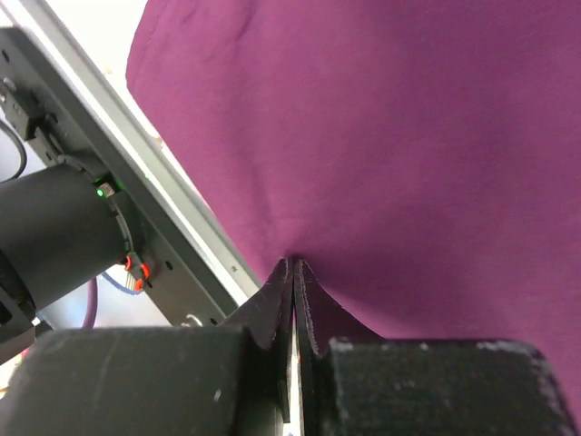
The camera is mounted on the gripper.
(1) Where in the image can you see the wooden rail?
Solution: I don't see any wooden rail in this image.
